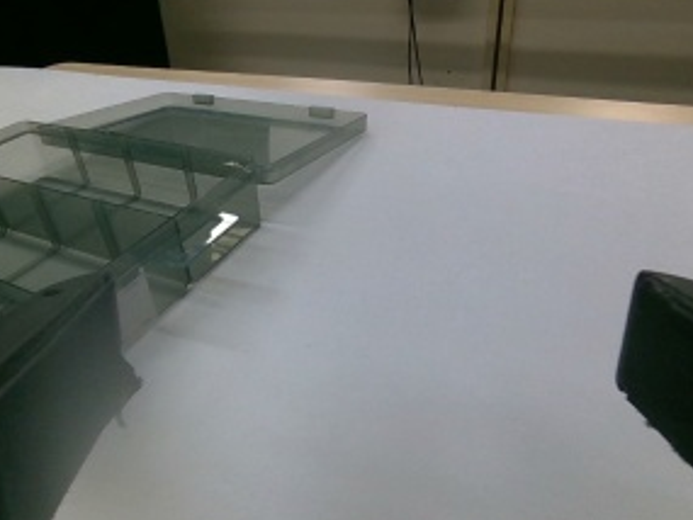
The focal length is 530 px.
Is the box near (35, 229) nearer the camera than the spot at pixel (268, 518), or is it the reverse? The spot at pixel (268, 518)
the depth at the spot at pixel (312, 229) (centimeters)? About 28.8 cm
What's the camera's distance to the spot at pixel (278, 198) (centimeters)? About 31.9 cm
Need depth of the spot at pixel (686, 387) from the camera. In centimeters, please. About 7.9 cm
